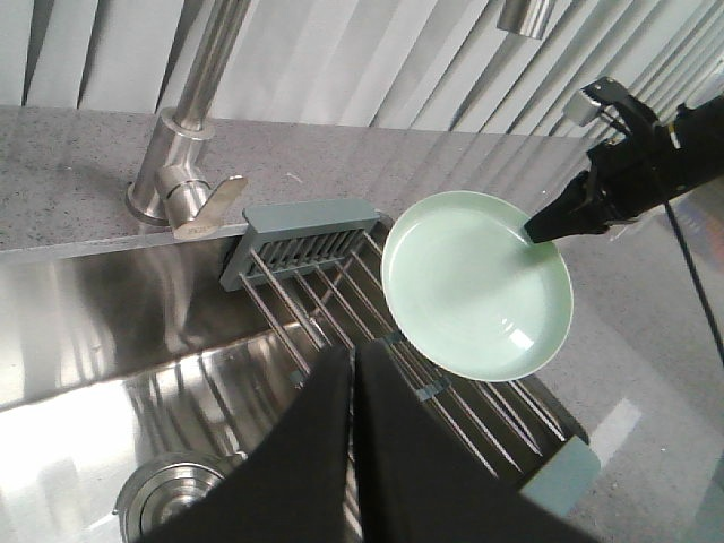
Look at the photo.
(1) Distance of the rack at [307, 242] from camera < 90 centimetres? (yes/no)
Solution: yes
(2) Pixel [388, 71] — depth? In cm, please. Roughly is fine.
Solution: 80 centimetres
(3) Along the viewing direction, how far away is the plate at [475, 284]? In cm, please. Roughly is fine.
Solution: 52 centimetres
(4) What's the depth of pixel [560, 223] in this frame? In cm, please. Roughly is fine.
Solution: 49 centimetres
(5) How far away from the viewer does pixel [232, 334] sit? In cm, please. Roughly is fine.
Solution: 62 centimetres
